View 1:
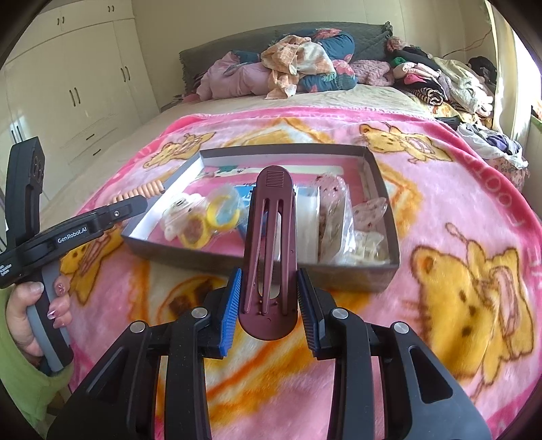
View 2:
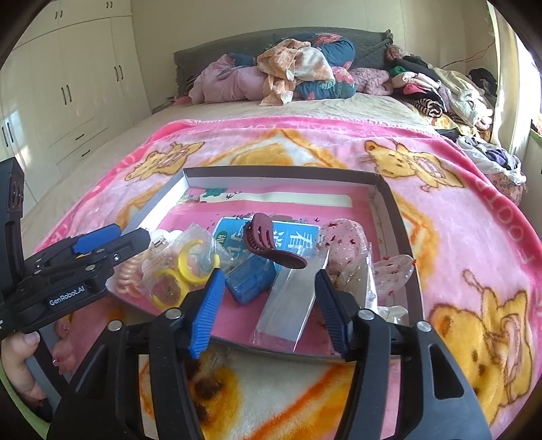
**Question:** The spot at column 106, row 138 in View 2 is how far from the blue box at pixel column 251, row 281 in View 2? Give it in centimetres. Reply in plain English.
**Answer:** As the crow flies, the blue box at pixel column 251, row 281 in View 2 to the spot at column 106, row 138 in View 2 is 265 cm.

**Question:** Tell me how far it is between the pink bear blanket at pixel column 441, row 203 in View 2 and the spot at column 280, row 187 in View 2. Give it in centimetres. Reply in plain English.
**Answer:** Taking depth into account, the pink bear blanket at pixel column 441, row 203 in View 2 and the spot at column 280, row 187 in View 2 are 25 cm apart.

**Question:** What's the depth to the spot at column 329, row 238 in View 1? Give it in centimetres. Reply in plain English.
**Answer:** From the look of it, the spot at column 329, row 238 in View 1 is 16 cm from the camera.

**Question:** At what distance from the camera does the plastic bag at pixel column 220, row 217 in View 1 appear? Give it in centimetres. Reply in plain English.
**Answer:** The plastic bag at pixel column 220, row 217 in View 1 appears at a camera distance of 20 cm.

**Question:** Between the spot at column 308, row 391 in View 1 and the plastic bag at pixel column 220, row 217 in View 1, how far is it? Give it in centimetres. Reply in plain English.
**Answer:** The straight-line distance between the plastic bag at pixel column 220, row 217 in View 1 and the spot at column 308, row 391 in View 1 is 18 cm.

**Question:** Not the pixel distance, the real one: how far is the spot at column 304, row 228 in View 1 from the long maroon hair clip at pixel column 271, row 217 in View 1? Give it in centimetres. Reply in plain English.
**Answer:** Measured in 3D, the distance from the spot at column 304, row 228 in View 1 to the long maroon hair clip at pixel column 271, row 217 in View 1 is 7 cm.

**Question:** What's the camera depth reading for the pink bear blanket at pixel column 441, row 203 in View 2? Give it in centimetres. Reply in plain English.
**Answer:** The z-distance from the camera to the pink bear blanket at pixel column 441, row 203 in View 2 is 24 cm.

